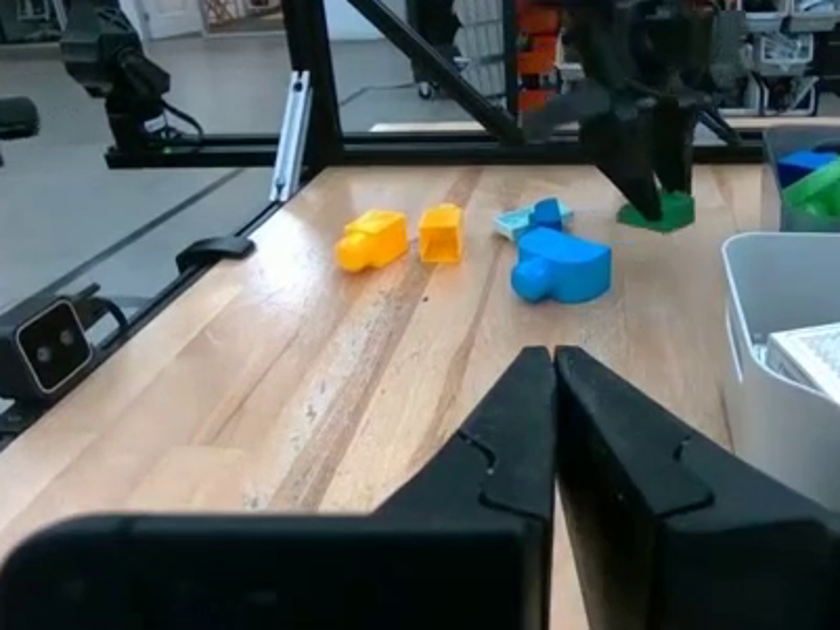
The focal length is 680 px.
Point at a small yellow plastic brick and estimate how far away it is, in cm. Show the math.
Location: (373, 243)
Endpoints: (339, 243), (405, 237)
Size in pixels = sqrt((405 - 339)^2 + (243 - 237)^2) = 66 px
Physical size ≈ 5.4 cm
Distance from the camera = focal length * physical size / size in pixels = 680 * 5.4 / 66 = 55.6 cm
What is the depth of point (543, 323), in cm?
44.6
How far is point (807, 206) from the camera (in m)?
0.409
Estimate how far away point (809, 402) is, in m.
0.248
